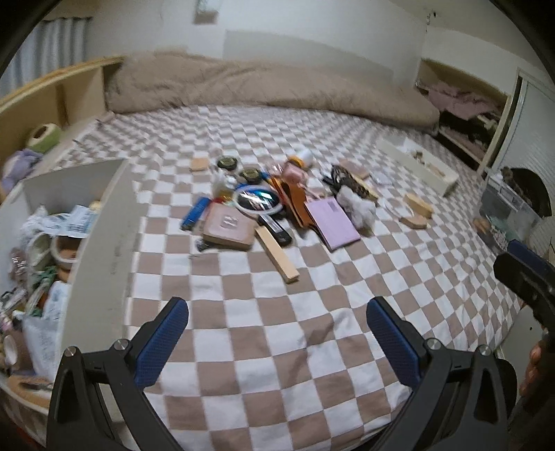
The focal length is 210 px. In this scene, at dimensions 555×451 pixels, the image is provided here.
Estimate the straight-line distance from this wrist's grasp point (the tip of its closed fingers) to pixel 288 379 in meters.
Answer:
0.130

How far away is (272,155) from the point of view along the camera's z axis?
1.694 feet

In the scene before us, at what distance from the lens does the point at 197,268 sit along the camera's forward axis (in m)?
0.273

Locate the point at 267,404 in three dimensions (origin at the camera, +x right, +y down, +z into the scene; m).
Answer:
(-0.008, 0.170, 0.169)

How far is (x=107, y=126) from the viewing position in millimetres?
542

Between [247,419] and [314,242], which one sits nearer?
[247,419]

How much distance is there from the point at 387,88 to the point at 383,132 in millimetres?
396

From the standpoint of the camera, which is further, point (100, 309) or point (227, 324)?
point (227, 324)

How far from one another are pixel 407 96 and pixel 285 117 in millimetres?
910

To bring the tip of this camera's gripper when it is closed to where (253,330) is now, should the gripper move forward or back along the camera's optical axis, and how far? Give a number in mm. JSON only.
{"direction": "forward", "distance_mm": 95}

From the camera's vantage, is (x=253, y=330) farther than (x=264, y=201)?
No

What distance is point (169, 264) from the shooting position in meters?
0.269

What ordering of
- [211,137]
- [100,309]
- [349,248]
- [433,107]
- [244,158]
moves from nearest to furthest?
[100,309] < [349,248] < [244,158] < [211,137] < [433,107]

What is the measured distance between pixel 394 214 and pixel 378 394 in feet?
1.216

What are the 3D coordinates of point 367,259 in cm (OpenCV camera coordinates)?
(14.9, 3.4, 32.3)

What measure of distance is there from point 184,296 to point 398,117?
1266mm

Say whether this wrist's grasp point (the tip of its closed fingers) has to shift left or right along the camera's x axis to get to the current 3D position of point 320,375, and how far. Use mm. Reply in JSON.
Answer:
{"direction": "right", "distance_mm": 50}

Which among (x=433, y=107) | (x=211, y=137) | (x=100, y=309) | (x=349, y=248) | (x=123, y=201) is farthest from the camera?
(x=433, y=107)

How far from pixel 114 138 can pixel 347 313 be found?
0.778m

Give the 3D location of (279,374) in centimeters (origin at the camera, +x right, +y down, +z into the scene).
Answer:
(0.5, 14.4, 19.2)

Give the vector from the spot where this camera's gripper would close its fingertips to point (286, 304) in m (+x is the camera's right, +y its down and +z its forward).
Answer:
(0.014, 0.048, 0.126)

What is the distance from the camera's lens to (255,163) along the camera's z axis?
47.9 centimetres

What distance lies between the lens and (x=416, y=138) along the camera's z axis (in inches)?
37.00

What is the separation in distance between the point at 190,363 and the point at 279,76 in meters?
1.115

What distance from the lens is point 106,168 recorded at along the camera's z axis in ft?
0.763

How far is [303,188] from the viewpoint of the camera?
39.8 cm

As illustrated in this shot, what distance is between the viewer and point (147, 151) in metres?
0.463
